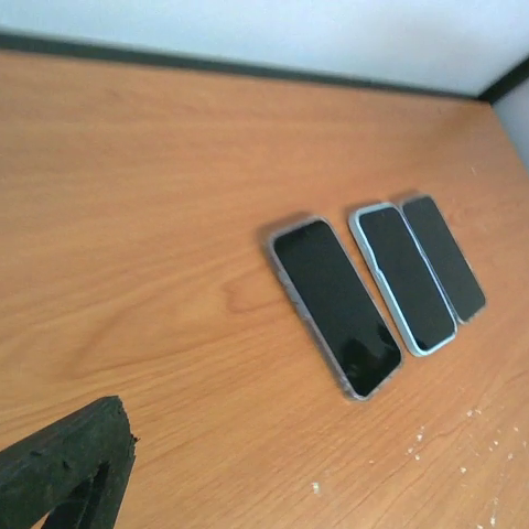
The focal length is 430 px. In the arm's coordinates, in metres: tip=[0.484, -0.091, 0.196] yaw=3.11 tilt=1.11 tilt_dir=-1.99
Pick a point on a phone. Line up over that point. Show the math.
Phone: at (321, 280)
Spot straight below the gripper: (116, 479)
Gap right in the image: about 0.119 m
Gap up in the image: about 0.154 m
Image right, in the arm's axes = (cos(yaw), sin(yaw)) = (cos(3.11), sin(3.11)) = (-1.000, 0.032)
Image up, in the arm's axes = (-sin(yaw), cos(yaw)) = (-0.032, -1.000)
Move = gap right * image right + gap up * image up = 0.119 * (-1.000, 0.032) + 0.154 * (-0.032, -1.000) = (-0.124, -0.150) m
New position = tip + move = (0.484, -0.091) + (-0.124, -0.150) = (0.360, -0.241) m
Distance to move = sqrt((-0.124)^2 + (-0.150)^2) = 0.195 m
Lined up already (within 0.02 m)? 0.195 >= 0.02, so no
